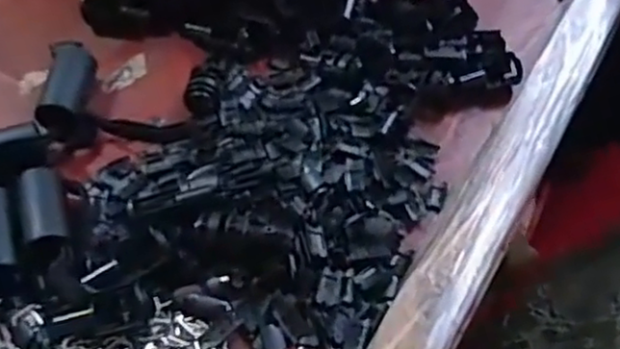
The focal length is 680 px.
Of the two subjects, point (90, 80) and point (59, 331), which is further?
point (90, 80)

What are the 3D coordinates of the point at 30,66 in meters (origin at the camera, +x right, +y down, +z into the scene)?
(-0.219, -0.083, 0.569)

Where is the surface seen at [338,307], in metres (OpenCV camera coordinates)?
(0.018, 0.083, 0.417)

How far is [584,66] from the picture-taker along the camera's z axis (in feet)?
1.77

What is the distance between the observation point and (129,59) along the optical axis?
57.2cm

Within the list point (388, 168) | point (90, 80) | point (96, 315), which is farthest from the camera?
point (90, 80)

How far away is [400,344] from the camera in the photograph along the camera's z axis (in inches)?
15.66

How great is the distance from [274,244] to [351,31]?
0.685 feet

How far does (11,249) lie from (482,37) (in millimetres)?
385

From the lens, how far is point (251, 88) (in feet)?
1.78

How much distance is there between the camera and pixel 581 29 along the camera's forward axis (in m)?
0.57

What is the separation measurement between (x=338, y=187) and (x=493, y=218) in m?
0.11

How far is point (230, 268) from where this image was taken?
43.2 centimetres

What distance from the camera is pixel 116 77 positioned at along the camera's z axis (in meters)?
0.56

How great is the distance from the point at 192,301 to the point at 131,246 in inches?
1.97

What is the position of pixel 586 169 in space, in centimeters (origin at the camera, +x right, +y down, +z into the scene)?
(37.6, -0.7, 90.1)

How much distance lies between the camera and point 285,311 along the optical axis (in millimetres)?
416

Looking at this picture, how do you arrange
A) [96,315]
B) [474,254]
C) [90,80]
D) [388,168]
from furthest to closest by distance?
[90,80] → [388,168] → [474,254] → [96,315]

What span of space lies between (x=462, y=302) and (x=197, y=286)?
16.4cm

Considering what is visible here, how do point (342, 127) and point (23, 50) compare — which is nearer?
point (342, 127)

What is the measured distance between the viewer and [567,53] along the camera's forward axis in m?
0.56

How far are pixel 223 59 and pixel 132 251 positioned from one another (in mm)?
209

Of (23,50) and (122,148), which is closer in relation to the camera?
(122,148)
